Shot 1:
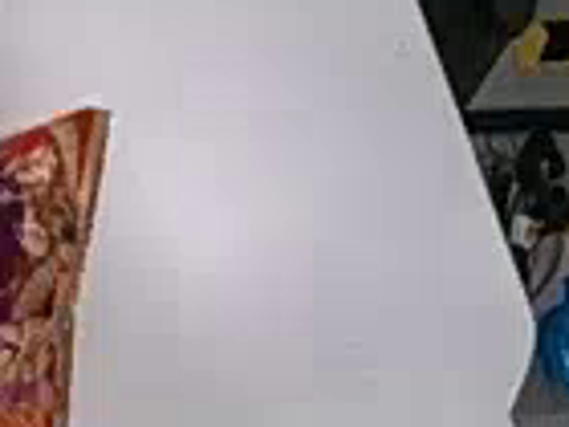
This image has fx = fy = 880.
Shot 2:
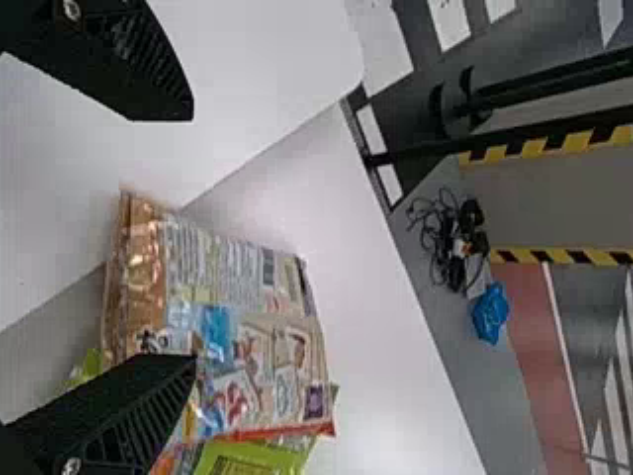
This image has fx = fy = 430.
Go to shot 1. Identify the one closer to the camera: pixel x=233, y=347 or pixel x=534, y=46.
pixel x=233, y=347
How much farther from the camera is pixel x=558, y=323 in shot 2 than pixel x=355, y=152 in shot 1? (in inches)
125.1
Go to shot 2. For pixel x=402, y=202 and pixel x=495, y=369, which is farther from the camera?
pixel x=495, y=369
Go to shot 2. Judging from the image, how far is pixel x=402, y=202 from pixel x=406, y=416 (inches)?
53.3
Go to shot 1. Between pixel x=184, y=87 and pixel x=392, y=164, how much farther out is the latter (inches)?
5.9
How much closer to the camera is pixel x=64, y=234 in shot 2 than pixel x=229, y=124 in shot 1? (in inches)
6.6
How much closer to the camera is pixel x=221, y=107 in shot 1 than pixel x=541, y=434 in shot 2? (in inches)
112.4
